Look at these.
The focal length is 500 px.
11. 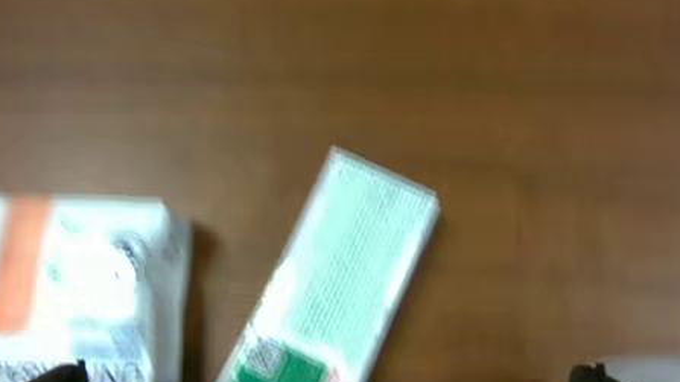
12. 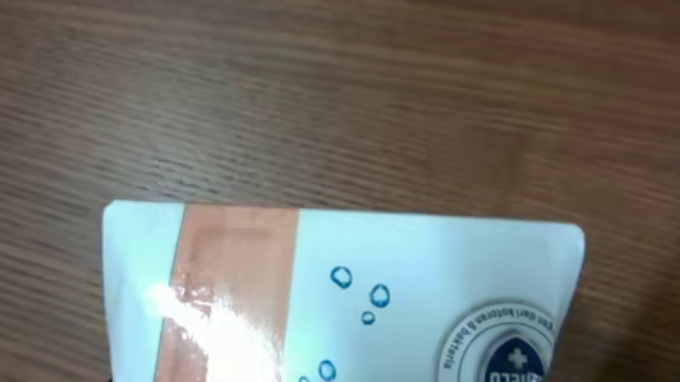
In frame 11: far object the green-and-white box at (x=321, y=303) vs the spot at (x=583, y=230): the spot at (x=583, y=230)
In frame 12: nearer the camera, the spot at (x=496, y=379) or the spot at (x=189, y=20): the spot at (x=496, y=379)
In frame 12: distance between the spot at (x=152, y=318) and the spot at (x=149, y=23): 10.2 cm
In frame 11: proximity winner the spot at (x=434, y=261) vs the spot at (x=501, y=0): the spot at (x=434, y=261)
